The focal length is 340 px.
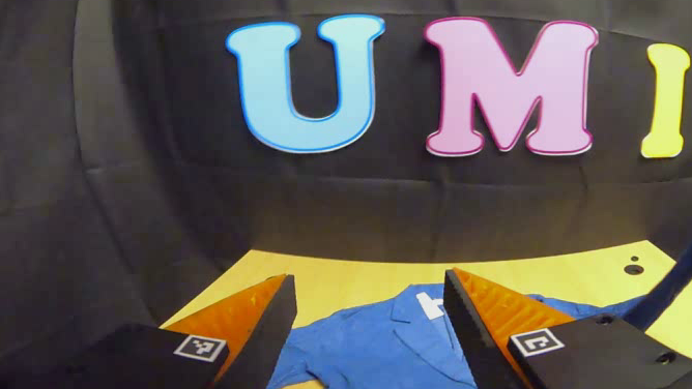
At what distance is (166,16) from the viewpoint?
590 mm

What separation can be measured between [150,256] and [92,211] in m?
0.213

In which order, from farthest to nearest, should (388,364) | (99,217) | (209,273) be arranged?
(209,273), (99,217), (388,364)

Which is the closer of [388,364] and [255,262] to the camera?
[388,364]

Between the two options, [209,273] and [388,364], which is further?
[209,273]

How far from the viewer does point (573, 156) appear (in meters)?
0.603

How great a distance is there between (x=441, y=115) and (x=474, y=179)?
17.9 cm

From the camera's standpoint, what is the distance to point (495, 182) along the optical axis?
674 millimetres

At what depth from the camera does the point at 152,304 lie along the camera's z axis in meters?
0.796

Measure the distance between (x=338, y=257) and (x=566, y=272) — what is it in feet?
1.912

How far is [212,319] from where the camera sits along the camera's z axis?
0.110m

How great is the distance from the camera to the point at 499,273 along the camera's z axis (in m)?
0.731

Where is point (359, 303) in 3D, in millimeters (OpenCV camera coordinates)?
(26, 263, 664)

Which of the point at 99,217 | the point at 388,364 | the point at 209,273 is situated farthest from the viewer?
the point at 209,273

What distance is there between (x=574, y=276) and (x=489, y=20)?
0.706 metres

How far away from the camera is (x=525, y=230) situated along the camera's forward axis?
0.721m

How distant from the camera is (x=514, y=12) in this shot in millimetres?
492

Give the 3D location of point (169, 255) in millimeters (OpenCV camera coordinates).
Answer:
(-495, 216, 835)

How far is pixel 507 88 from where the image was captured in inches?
22.17

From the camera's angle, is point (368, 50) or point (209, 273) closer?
point (368, 50)

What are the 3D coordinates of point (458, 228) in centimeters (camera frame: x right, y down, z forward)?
(26.0, 9.7, 74.4)

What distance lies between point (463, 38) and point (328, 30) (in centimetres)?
26.8

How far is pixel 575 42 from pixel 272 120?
26.38 inches
